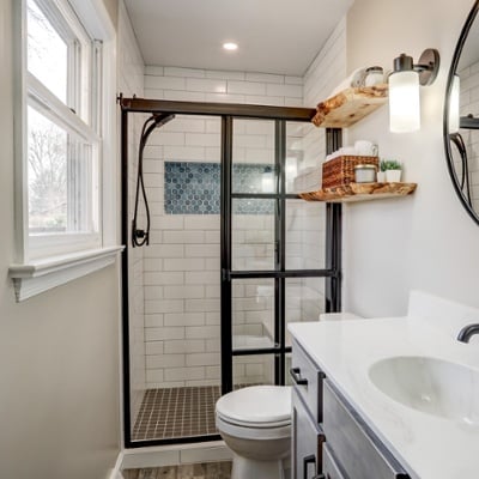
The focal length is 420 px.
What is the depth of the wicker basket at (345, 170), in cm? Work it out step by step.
Endpoints: (321, 174), (378, 164)
Real size ≈ 26.5 cm
Size in the image = √((378 − 321)² + (174 − 164)²) = 58 px
Depth = focal length × real size / size in the image = 420 × 26.5 / 58 = 191.9 cm
